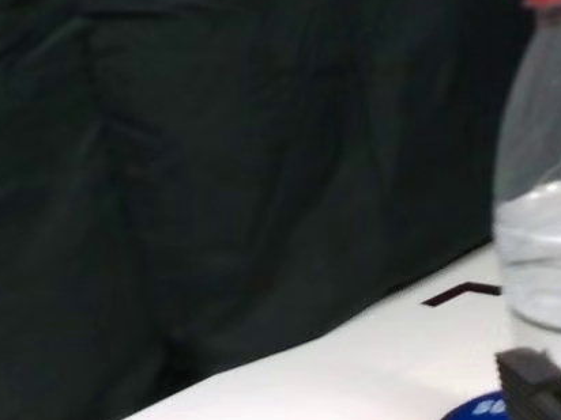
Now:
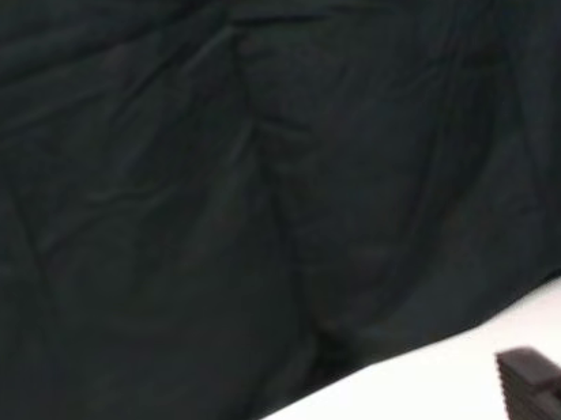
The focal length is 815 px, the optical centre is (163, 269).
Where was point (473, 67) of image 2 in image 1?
[324, 79]
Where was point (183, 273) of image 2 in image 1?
[21, 276]
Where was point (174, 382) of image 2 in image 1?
[9, 391]
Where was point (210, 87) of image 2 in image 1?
[55, 80]
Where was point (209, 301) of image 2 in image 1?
[49, 306]
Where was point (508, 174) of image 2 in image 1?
[355, 188]
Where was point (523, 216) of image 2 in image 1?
[368, 230]
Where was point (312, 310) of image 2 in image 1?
[160, 317]
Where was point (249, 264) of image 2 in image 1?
[94, 268]
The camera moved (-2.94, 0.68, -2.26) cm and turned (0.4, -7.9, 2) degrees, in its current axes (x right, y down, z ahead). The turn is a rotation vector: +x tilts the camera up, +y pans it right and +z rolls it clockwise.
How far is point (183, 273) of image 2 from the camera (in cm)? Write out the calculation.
In image 1: (21, 276)
Lens distortion: small
With the camera's turn undone = (21, 276) rotated by (-0.4, 7.9, -2) degrees = (135, 284)
Parallax in x = 135 - 183 = -48 px
Pixels from centre = 135 - 163 = -28 px
Depth = (focal length * move right - pixels from centre * move ahead) / parallax = (815 * (-2.94) - (-28) * (-2.26)) / (-48) = (-2396.1 - 63.28) / (-48) = -2459.38 / (-48) = 51.2 cm
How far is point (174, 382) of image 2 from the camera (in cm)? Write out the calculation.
In image 1: (9, 391)
Lens distortion: small
With the camera's turn undone = (9, 391) rotated by (-0.4, 7.9, -2) degrees = (127, 398)
Parallax in x = 127 - 174 = -47 px
Pixels from centre = 127 - 163 = -36 px
Depth = (focal length * move right - pixels from centre * move ahead) / parallax = (815 * (-2.94) - (-36) * (-2.26)) / (-47) = (-2396.1 - 81.36) / (-47) = -2477.46 / (-47) = 52.7 cm
